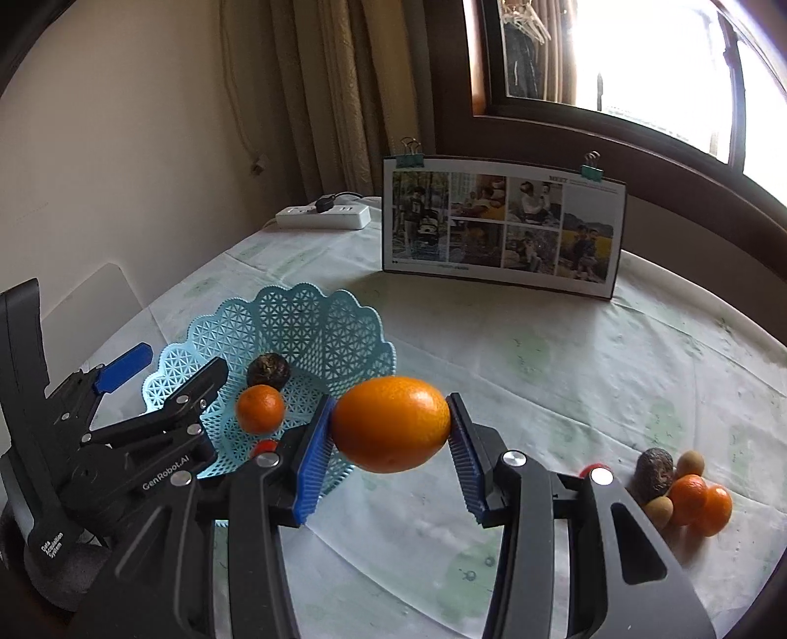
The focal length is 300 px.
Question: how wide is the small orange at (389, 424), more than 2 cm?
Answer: yes

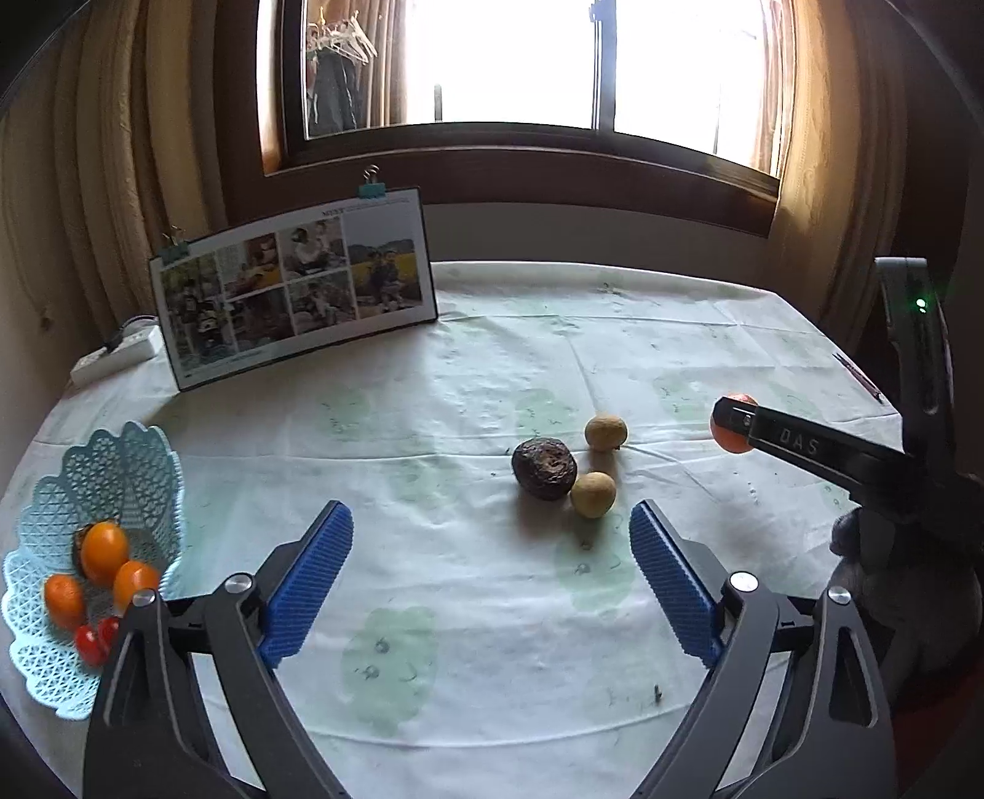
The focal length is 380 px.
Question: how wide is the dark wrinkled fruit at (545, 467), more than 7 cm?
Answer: no

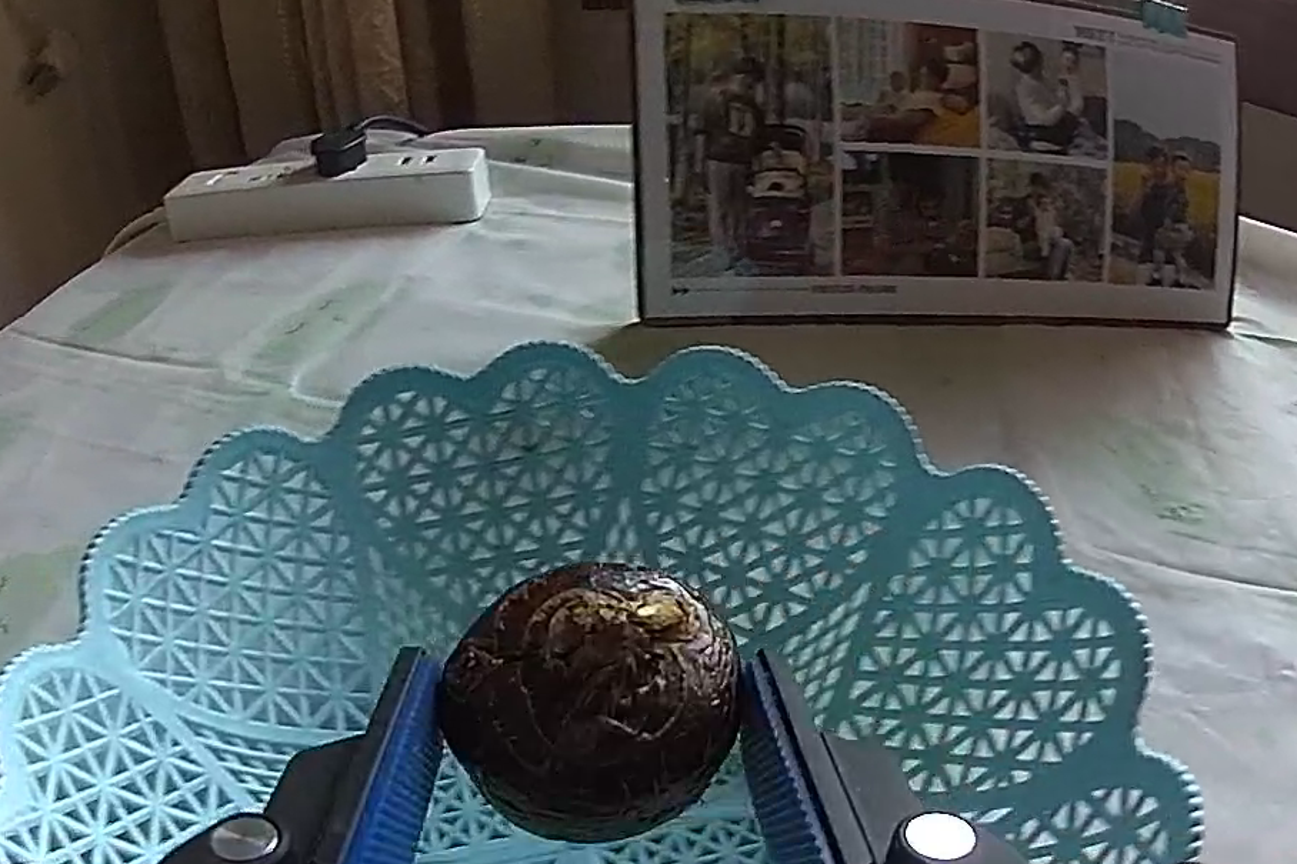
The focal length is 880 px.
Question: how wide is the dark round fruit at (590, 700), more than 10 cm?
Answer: no

